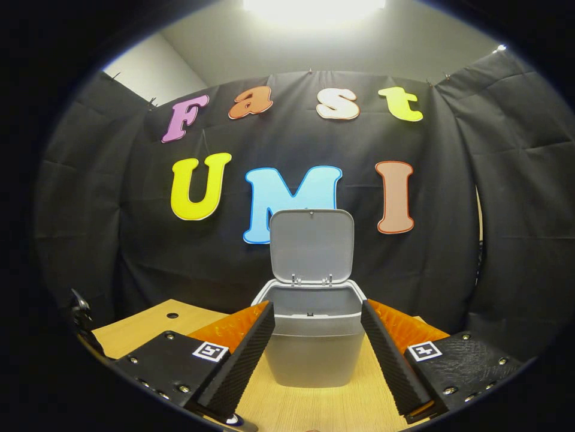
Using depth, how far is point [197, 273] from the bin at pixel [314, 342]?
A. 165 mm
B. 644 mm
C. 326 mm
B
Using depth, how far is point [325, 273] from point [356, 219]?
A. 153 mm
B. 287 mm
B
Using depth, how far is point [265, 246] from point [327, 312]?
A. 343 mm
B. 643 mm
C. 1205 mm
A
Using depth, how far is point [341, 300] from point [175, 284]?
A. 1585 mm
B. 746 mm
C. 7145 mm
D. 3365 mm
B
